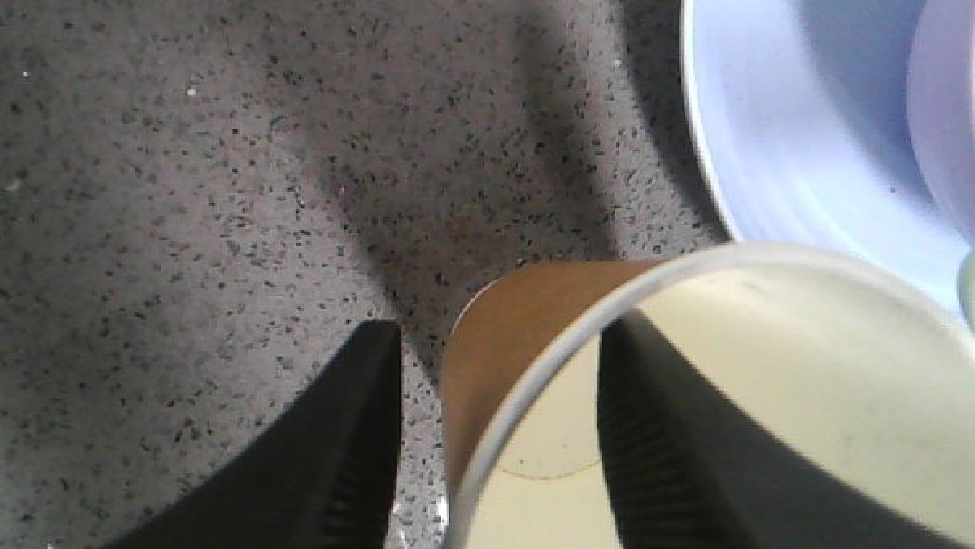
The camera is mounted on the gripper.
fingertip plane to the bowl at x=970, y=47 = 8.6 centimeters.
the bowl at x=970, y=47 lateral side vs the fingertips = Right.
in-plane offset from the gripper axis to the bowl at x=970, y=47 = Right: 11.4 centimeters, up: 2.7 centimeters.
